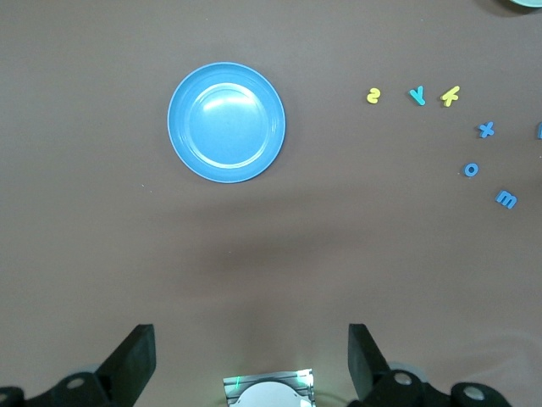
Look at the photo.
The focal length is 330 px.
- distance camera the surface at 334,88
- 0.566 meters.
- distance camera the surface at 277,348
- 0.694 meters.
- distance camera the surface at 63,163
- 0.582 meters.
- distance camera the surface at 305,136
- 0.585 meters.
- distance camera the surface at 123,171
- 0.589 meters.
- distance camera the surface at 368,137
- 0.590 meters.
